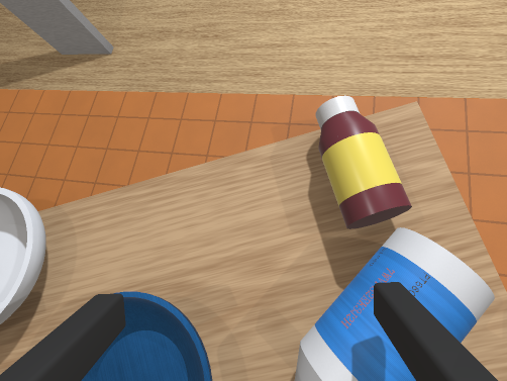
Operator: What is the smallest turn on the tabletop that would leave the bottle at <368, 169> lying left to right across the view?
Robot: 76°
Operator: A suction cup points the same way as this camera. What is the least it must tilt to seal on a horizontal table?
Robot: 23°
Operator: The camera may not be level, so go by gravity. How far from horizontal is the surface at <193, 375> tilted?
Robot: 33°
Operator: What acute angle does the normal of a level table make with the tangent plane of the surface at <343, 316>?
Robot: 42°
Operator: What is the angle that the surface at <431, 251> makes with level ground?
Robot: 22°
